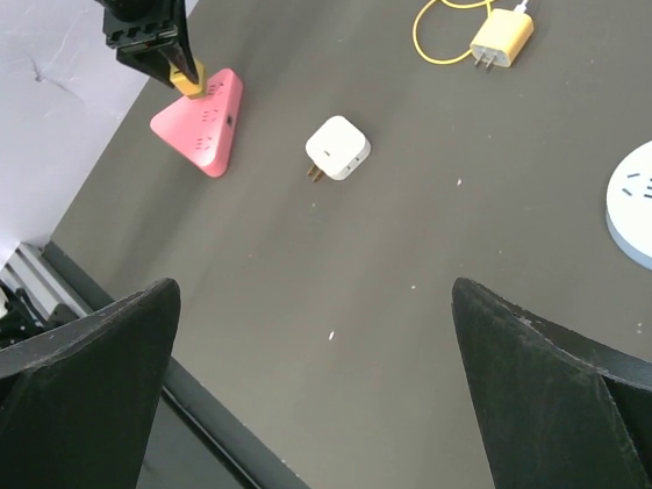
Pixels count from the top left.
right or left: where does the yellow charger block at (506, 30) have to go to get to the white adapter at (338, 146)?
left
Would a 120 millimetres advance along the gripper axis leave the fingertips short of the level of the white adapter?
yes
As seen in the frame, should the white adapter be carried up or down to reach the yellow charger block at (506, 30)?
up
